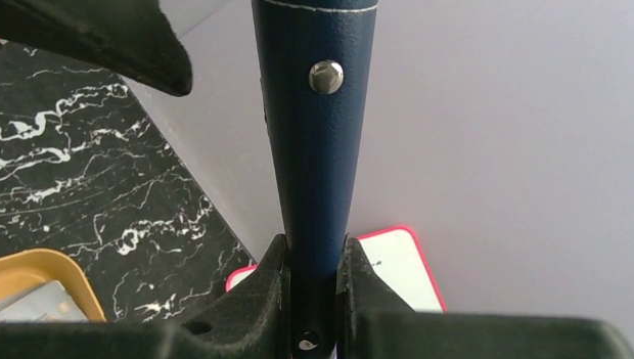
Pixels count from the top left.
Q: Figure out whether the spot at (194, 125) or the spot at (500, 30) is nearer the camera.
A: The spot at (500, 30), it seems.
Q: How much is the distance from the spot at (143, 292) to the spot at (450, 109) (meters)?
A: 0.466 metres or so.
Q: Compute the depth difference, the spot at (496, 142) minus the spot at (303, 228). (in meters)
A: Estimated 0.509 metres.
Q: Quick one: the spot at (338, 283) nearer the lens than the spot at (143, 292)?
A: Yes.
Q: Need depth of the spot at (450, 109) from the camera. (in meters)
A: It's about 0.617 metres away.
